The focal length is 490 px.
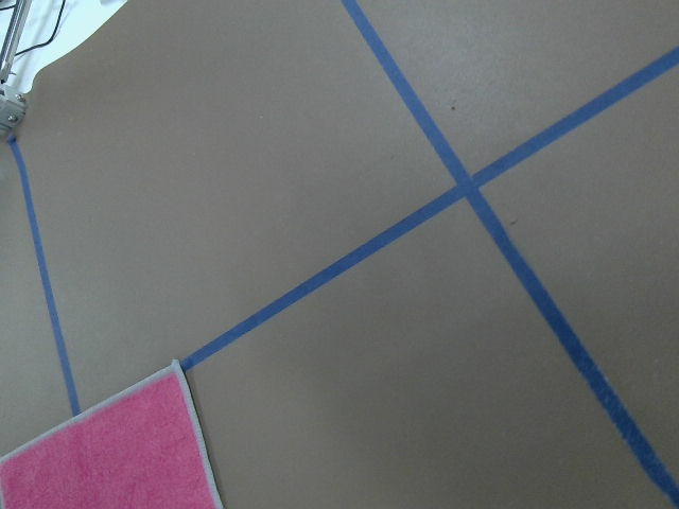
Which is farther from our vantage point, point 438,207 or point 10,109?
point 10,109

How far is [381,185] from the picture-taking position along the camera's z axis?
360mm

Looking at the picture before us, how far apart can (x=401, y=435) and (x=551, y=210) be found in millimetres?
172

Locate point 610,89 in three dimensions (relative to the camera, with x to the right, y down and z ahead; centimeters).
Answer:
(17.0, -10.2, 30.6)

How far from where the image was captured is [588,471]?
0.270 meters

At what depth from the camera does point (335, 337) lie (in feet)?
1.150

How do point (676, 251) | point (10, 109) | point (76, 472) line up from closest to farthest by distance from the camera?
point (676, 251) < point (76, 472) < point (10, 109)

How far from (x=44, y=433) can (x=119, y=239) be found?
19.4 centimetres

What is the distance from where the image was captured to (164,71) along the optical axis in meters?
0.486

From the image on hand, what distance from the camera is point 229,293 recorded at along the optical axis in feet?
1.306

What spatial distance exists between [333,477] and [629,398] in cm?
18.9

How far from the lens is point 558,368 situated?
286mm

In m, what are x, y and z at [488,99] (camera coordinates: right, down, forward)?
(0.103, -0.106, 0.338)

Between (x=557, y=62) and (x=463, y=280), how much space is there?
158 mm

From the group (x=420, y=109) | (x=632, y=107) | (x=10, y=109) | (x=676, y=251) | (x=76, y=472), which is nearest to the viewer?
(x=676, y=251)

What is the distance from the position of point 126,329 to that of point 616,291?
0.387 meters

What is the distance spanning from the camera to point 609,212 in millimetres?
292

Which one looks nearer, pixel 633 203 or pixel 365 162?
pixel 633 203

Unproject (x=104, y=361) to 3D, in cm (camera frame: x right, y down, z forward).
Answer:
(-21.3, 9.8, 44.2)

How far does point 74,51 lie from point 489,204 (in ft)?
1.661

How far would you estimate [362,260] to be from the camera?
0.354 metres

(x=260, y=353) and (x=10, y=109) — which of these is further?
(x=10, y=109)

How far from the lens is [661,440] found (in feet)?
0.848
